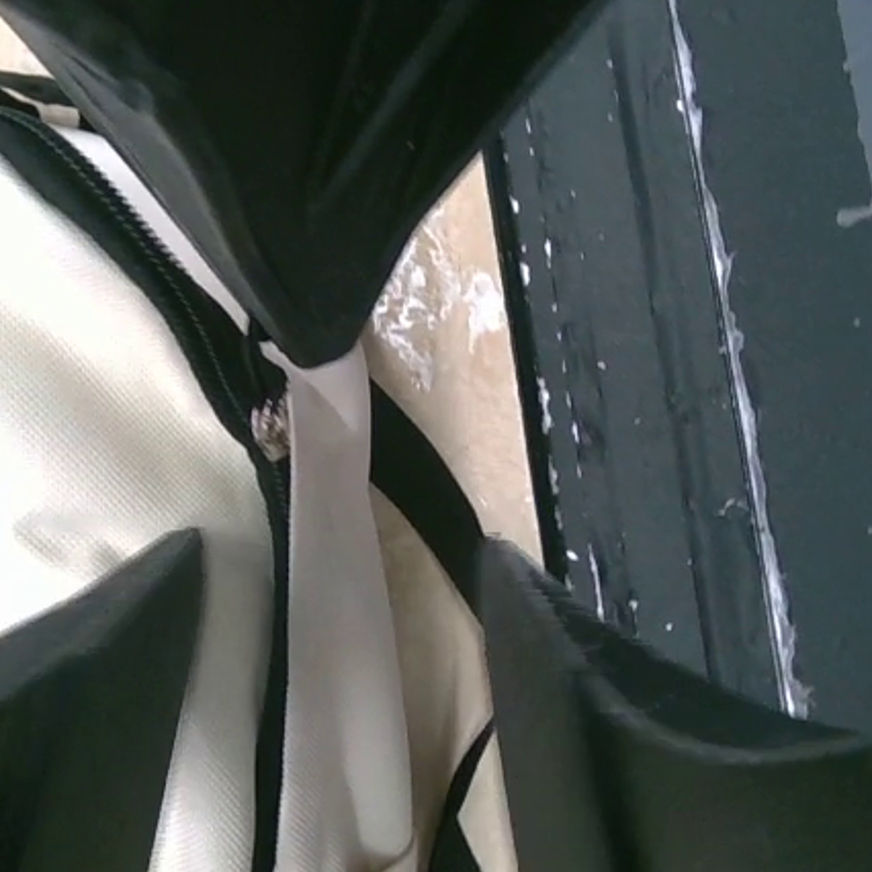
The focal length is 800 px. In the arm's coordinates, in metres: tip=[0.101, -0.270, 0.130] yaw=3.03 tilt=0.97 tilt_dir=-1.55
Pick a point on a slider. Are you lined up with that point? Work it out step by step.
Slider: pixel (265, 422)
Where the gripper would land if lowered straight down: (419, 537)
Offset right in the picture: about -0.013 m
Offset up in the picture: about 0.025 m
Picture right, in the arm's axes = (cos(yaw), sin(yaw)) = (cos(3.03), sin(3.03)) = (-0.994, 0.111)
Picture up, in the arm's axes = (-sin(yaw), cos(yaw)) = (-0.111, -0.994)
Move = offset right * picture right + offset up * picture up = -0.013 * (-0.994, 0.111) + 0.025 * (-0.111, -0.994) = (0.010, -0.026) m
New position = tip + move = (0.101, -0.270) + (0.010, -0.026) = (0.111, -0.296) m
Length of the move = sqrt(0.010^2 + (-0.026)^2) = 0.028 m
Lined up (within 0.02 m)? 0.028 >= 0.02, so no
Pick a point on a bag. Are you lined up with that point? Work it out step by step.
Bag: pixel (328, 543)
Where the gripper would land if lowered straight down: (419, 537)
Offset right in the picture: about -0.006 m
Offset up in the picture: about 0.002 m
Picture right, in the arm's axes = (cos(yaw), sin(yaw)) = (cos(3.03), sin(3.03)) = (-0.994, 0.111)
Picture up, in the arm's axes = (-sin(yaw), cos(yaw)) = (-0.111, -0.994)
Move = offset right * picture right + offset up * picture up = -0.006 * (-0.994, 0.111) + 0.002 * (-0.111, -0.994) = (0.006, -0.003) m
New position = tip + move = (0.101, -0.270) + (0.006, -0.003) = (0.107, -0.273) m
Length of the move = sqrt(0.006^2 + (-0.003)^2) = 0.007 m
Lined up (within 0.02 m)? 0.007 < 0.02, so yes
